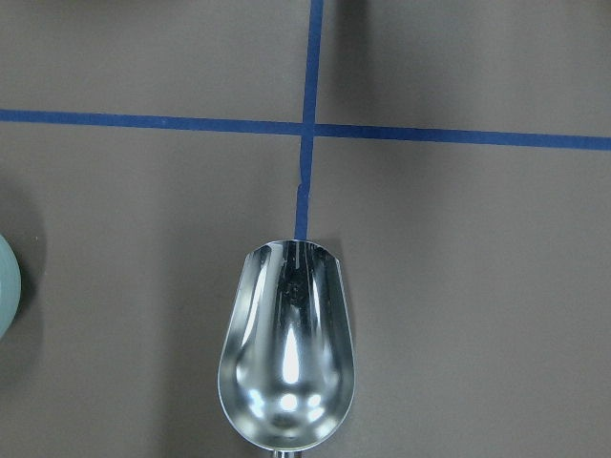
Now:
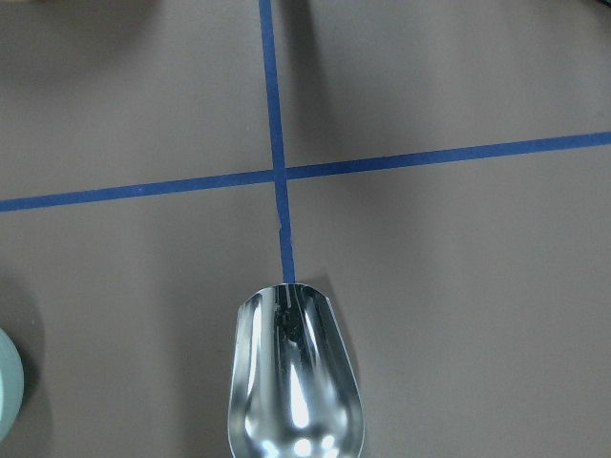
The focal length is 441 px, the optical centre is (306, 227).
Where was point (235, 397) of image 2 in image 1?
[229, 344]
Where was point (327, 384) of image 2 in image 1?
[324, 345]
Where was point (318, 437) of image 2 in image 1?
[305, 394]
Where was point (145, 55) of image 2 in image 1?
out of view
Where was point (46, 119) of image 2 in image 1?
[77, 34]
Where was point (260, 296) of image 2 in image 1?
[268, 248]
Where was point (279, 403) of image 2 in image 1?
[272, 355]
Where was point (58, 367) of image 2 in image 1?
[56, 287]
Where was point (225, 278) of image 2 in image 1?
[236, 225]
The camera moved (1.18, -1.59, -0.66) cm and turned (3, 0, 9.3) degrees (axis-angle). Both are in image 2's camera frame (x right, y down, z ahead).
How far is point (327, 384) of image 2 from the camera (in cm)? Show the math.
Match in image 1: (324, 345)
Lens distortion: small
Without the rotation = (324, 345) rotated by (-3, 0, -9.3) degrees = (345, 365)
Shift in y = 365 − 384 = -19 px
Pixels from centre = 365 − 227 = 138 px
Depth = (focal length × move down − pixels from centre × move ahead) / shift = (441 × (-1.59) − 138 × (-0.66)) / (-19) = (-701.19 − (-91.08)) / (-19) = -610.11 / (-19) = 32.1 cm
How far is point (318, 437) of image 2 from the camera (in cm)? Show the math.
Match in image 1: (305, 394)
Lens distortion: small
Without the rotation = (305, 394) rotated by (-3, 0, -9.3) degrees = (334, 419)
Shift in y = 419 − 437 = -18 px
Pixels from centre = 419 − 227 = 192 px
Depth = (focal length × move down − pixels from centre × move ahead) / shift = (441 × (-1.59) − 192 × (-0.66)) / (-18) = (-701.19 − (-126.72)) / (-18) = -574.47 / (-18) = 31.9 cm
